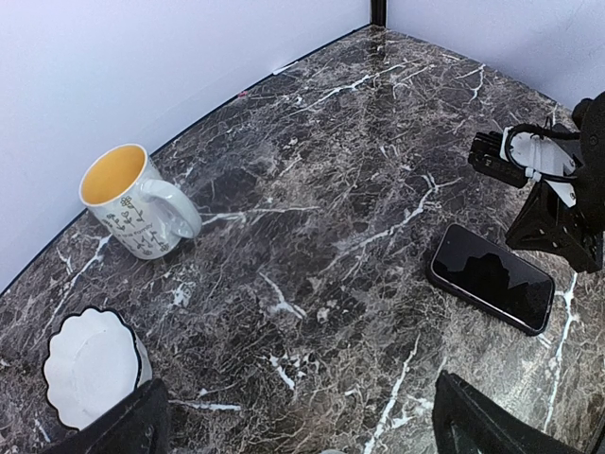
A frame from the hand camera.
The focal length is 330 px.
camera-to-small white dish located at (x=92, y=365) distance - 297 millimetres
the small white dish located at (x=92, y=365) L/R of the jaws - left
